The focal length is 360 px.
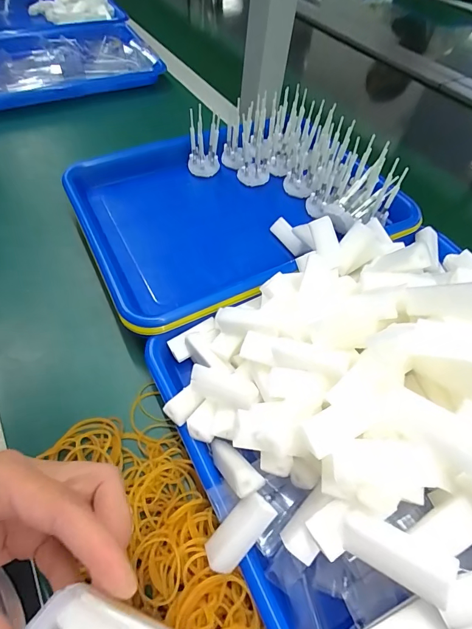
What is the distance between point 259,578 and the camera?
215 mm

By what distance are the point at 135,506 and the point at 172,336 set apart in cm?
12.6

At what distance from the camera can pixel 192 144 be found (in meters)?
0.431

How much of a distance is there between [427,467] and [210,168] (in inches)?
15.21

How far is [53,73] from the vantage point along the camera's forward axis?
1.853 ft

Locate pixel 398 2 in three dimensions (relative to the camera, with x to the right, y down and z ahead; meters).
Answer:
(0.619, -1.200, 1.417)

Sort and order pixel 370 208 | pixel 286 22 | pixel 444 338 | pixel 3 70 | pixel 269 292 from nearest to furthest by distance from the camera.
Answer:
pixel 444 338, pixel 269 292, pixel 370 208, pixel 286 22, pixel 3 70

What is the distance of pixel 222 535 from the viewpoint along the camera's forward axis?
21.3cm

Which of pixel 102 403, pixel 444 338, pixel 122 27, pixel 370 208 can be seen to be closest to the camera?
pixel 444 338

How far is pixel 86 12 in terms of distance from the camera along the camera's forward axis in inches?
30.03

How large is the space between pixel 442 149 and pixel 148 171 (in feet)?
6.187

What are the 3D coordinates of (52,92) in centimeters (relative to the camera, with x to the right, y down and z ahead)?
(-29.7, -35.9, 56.0)

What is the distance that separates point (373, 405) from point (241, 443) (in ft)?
0.248

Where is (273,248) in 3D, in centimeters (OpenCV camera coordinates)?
(3.9, -7.2, 39.4)

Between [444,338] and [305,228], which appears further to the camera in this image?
[305,228]

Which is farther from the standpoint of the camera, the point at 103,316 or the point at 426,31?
the point at 426,31

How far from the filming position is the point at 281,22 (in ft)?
1.419

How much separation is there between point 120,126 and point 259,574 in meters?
0.662

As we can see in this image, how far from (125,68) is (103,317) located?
486 mm

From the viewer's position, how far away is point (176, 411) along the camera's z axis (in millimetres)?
250

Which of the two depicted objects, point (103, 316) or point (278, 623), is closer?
point (278, 623)

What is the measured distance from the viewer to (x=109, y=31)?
2.360ft

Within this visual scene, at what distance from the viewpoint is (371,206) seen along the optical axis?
389mm
